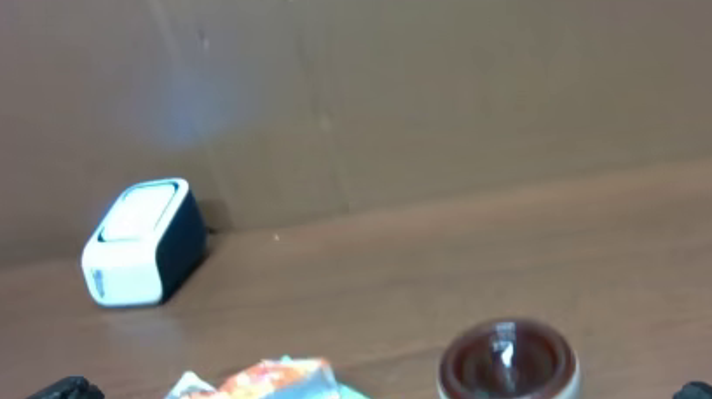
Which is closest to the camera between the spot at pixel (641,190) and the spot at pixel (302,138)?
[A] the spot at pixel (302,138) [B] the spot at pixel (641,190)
[B]
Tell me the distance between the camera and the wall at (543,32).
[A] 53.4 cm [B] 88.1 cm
[A]
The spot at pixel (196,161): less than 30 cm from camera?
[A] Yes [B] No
[B]
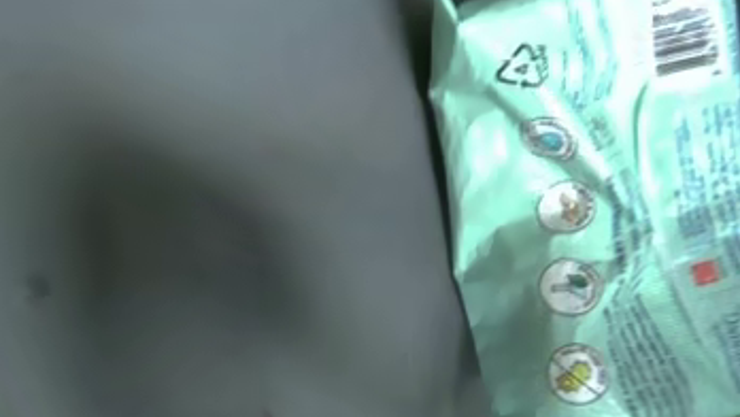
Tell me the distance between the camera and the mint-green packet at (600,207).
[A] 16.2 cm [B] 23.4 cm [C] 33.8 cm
[A]
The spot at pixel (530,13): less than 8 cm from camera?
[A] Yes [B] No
[B]
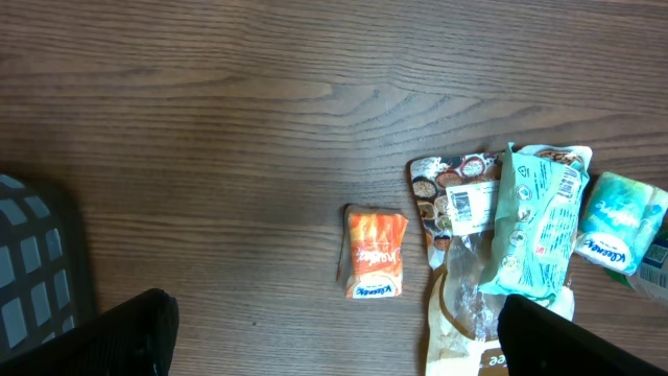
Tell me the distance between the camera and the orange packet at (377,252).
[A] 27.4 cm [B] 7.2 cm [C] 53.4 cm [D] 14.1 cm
[A]
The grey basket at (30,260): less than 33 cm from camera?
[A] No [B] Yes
[B]
